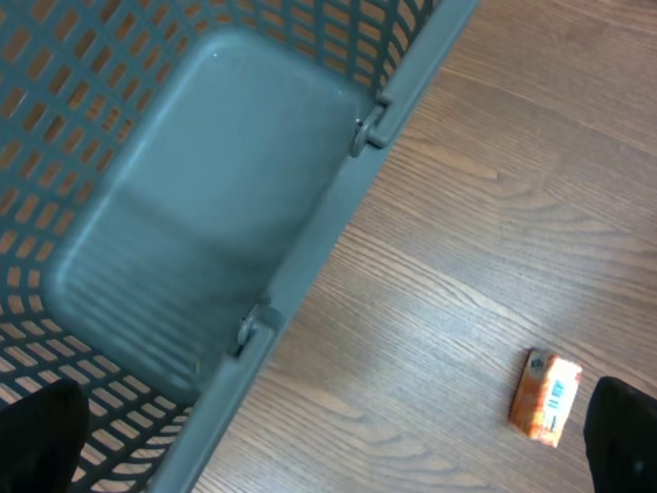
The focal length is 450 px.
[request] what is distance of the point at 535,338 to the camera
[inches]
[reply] 17.3 in.
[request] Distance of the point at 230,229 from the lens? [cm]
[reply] 45.7 cm.
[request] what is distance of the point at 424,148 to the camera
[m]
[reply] 0.475 m.
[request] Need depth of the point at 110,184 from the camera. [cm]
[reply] 46.5 cm.
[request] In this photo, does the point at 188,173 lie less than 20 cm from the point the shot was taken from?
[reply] No.
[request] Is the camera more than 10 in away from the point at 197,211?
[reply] Yes.
